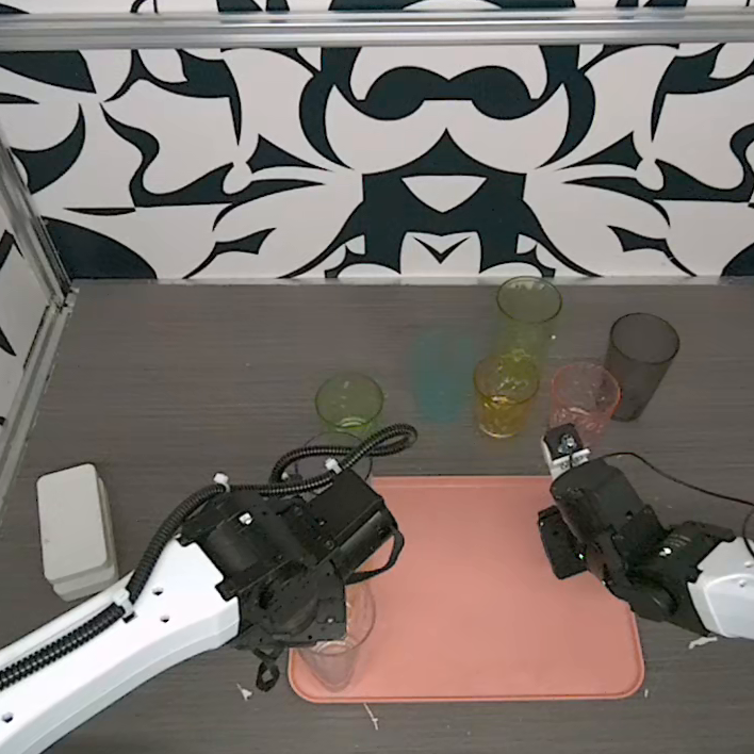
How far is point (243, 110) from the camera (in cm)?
106.3
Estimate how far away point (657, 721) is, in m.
0.843
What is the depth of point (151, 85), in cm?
102.6
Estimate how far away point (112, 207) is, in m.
1.178
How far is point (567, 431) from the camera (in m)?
0.802
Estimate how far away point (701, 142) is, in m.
1.112
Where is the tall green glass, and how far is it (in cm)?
(527, 305), 104.6 cm
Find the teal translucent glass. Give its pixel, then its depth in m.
(443, 355), 1.050 m
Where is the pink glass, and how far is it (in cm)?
(588, 393), 105.0 cm
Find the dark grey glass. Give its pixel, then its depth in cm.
(643, 346), 99.2 cm
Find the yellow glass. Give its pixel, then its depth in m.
(512, 379), 1.052 m
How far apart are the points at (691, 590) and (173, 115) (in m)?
0.849
